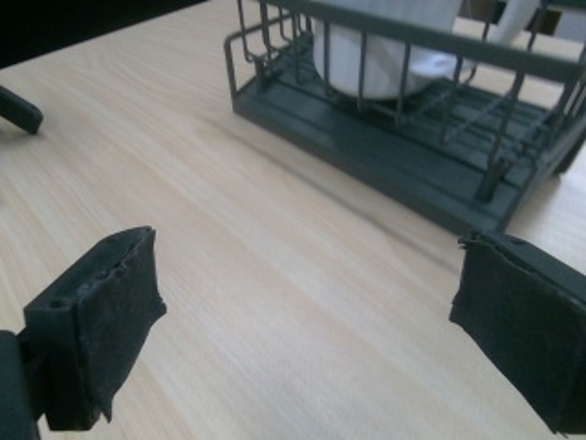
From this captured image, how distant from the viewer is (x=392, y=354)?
18.1 cm

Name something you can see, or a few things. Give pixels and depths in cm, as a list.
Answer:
- mug [385,55]: 22.2 cm
- basket [434,165]: 24.5 cm

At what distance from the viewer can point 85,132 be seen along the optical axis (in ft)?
1.066

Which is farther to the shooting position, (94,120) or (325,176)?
(94,120)

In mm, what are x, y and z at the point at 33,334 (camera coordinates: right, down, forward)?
(-40, 18, 59)

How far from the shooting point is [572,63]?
158 millimetres

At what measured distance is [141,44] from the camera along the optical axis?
45.7cm

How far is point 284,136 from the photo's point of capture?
302 mm

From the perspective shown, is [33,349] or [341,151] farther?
[341,151]

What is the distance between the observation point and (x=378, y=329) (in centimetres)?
19.1

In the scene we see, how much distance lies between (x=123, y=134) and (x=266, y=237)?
17.2 centimetres

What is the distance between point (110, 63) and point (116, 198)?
0.240 m

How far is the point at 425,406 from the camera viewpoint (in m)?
0.166

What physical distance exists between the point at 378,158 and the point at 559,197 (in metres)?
0.112

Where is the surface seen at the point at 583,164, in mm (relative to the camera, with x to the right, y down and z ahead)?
(192, -37, 274)

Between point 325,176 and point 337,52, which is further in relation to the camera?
point 325,176

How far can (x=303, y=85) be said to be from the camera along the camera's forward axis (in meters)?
0.313

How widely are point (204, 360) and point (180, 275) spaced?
2.08 inches
